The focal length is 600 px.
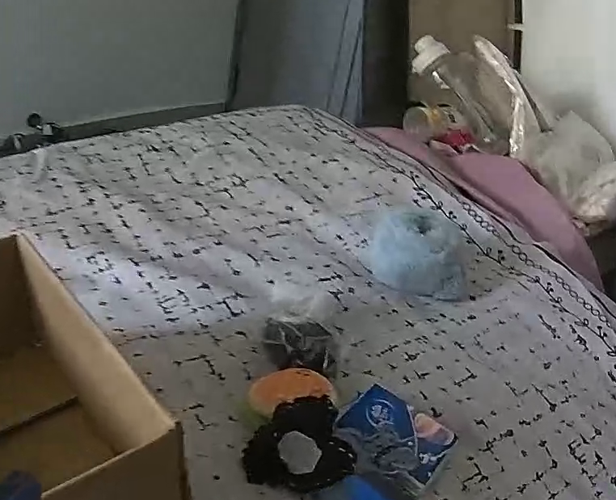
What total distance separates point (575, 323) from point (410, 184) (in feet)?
0.880

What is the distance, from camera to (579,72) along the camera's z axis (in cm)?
107.5

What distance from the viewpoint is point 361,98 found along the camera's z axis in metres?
0.983

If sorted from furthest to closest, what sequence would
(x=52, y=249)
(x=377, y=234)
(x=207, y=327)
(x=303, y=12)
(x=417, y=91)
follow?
1. (x=303, y=12)
2. (x=417, y=91)
3. (x=377, y=234)
4. (x=52, y=249)
5. (x=207, y=327)

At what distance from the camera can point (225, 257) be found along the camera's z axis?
569mm

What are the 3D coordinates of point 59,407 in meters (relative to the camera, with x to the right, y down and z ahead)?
(-0.162, 0.102, 0.363)

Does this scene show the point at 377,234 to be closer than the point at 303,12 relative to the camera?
Yes

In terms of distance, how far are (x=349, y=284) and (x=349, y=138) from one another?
12.58 inches

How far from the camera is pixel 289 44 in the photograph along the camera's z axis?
67.76 inches

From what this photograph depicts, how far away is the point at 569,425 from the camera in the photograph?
45.6cm

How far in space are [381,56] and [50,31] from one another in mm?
1005

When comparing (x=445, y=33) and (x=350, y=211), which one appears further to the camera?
(x=445, y=33)

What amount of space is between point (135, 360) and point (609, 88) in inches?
39.97

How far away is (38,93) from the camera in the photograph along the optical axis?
1555mm

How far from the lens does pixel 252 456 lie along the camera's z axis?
0.358 m

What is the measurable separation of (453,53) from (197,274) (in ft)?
2.109

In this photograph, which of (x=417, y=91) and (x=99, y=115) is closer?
(x=417, y=91)

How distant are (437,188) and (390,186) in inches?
2.38

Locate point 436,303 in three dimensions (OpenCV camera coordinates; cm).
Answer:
(12.5, 4.9, 57.4)

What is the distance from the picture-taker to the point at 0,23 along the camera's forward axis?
1369 mm

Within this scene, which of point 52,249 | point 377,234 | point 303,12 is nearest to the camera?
point 52,249

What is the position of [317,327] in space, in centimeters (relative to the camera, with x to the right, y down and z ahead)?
(0.7, 5.8, 45.7)

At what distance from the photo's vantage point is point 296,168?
28.83 inches
